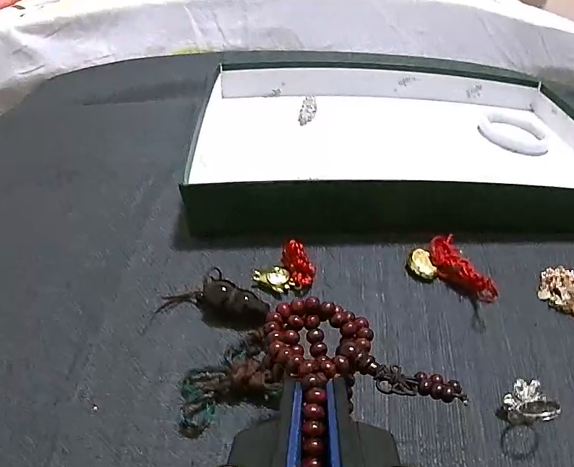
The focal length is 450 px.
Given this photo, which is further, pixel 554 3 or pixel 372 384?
pixel 554 3

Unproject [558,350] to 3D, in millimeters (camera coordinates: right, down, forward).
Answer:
(133, 55, 184)

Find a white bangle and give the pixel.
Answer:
(514, 132)

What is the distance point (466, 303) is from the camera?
0.210 meters

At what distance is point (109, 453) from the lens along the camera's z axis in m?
0.149

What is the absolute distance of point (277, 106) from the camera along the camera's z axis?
38.9 centimetres

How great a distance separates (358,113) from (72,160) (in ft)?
0.792

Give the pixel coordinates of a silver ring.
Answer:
(530, 405)

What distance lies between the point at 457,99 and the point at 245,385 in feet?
1.180

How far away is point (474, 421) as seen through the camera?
0.158 metres

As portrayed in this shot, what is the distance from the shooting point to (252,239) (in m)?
0.246

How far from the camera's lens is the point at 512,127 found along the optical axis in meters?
0.375

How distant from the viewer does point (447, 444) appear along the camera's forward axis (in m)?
0.151

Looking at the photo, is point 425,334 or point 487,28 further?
point 487,28

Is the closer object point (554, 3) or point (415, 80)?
point (415, 80)

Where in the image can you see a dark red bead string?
(315, 342)

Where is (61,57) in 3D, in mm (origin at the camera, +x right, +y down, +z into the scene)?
(-361, -289, 612)

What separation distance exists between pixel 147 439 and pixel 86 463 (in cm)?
2.8

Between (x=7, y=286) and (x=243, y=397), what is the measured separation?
0.157m

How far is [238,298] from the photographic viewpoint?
198mm

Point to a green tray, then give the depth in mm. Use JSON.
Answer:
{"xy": [416, 208], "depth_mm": 240}
